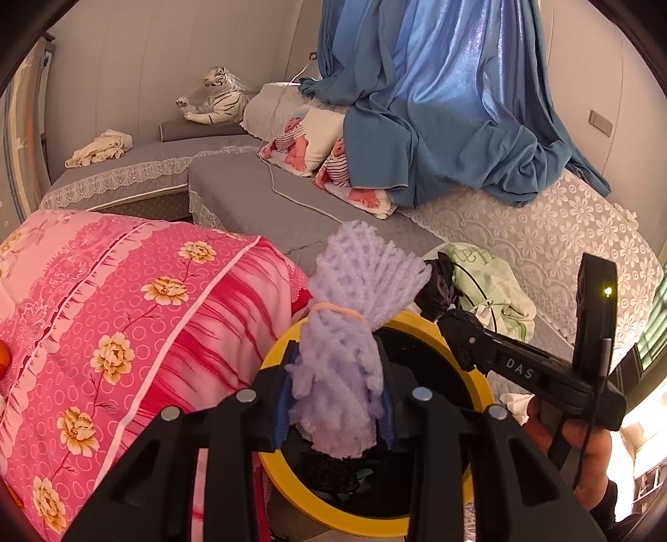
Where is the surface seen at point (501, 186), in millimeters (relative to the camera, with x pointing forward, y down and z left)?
(649, -307, -529)

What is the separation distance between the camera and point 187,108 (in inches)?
53.53

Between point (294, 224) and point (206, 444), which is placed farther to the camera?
point (294, 224)

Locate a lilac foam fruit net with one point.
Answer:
(346, 333)

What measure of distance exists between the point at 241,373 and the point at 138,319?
119 millimetres

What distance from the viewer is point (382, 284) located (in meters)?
0.131

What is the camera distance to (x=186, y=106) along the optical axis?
1.340 m

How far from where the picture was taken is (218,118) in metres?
1.549

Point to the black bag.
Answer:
[437, 284]

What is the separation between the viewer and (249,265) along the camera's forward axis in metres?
0.318

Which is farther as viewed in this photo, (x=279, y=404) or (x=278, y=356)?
(x=278, y=356)

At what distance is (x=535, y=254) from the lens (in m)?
0.625

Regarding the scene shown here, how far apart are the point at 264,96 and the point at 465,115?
1.557 metres

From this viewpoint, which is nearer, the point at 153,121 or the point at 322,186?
the point at 322,186

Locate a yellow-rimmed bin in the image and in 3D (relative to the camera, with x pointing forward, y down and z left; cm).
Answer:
[483,387], at (25.5, 12.7, -18.0)

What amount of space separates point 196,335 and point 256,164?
42.53 inches

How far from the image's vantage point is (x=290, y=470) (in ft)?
0.538

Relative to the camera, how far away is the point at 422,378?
1.080 feet

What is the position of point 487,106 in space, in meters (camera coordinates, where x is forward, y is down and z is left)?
(0.712, -0.712, -0.613)

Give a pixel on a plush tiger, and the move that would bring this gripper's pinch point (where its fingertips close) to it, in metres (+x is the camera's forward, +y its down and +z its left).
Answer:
(217,95), offset (1.304, -1.490, 0.910)

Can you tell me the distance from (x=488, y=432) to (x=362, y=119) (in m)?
1.118
